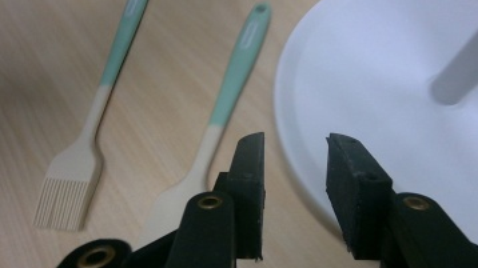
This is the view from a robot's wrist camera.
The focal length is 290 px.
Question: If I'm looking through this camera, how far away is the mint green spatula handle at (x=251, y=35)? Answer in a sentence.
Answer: Seen from the camera, the mint green spatula handle at (x=251, y=35) lies at a depth of 0.20 m.

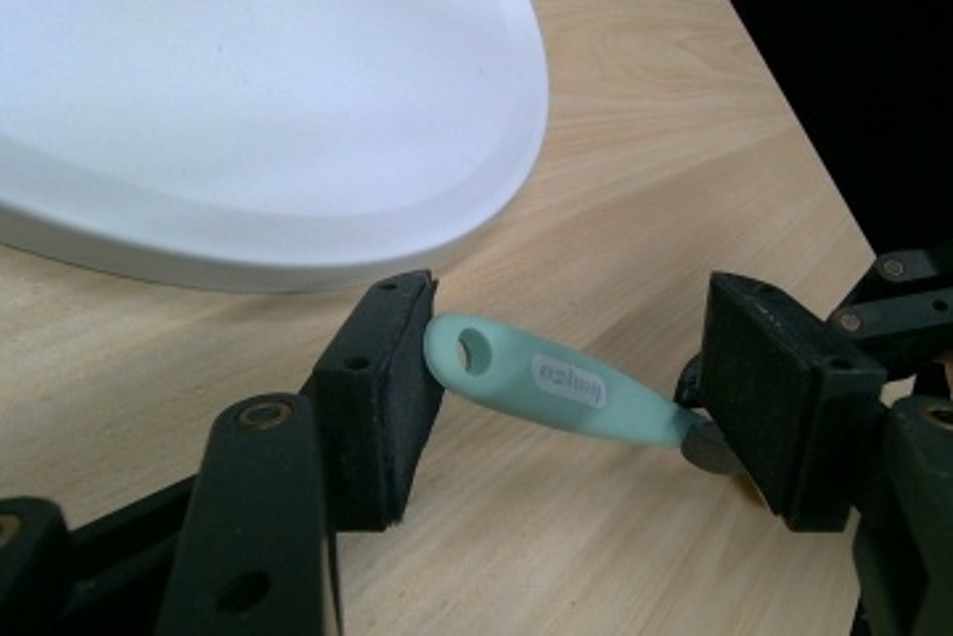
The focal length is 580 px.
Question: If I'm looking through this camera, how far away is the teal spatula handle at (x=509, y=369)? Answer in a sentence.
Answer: Seen from the camera, the teal spatula handle at (x=509, y=369) lies at a depth of 0.09 m.

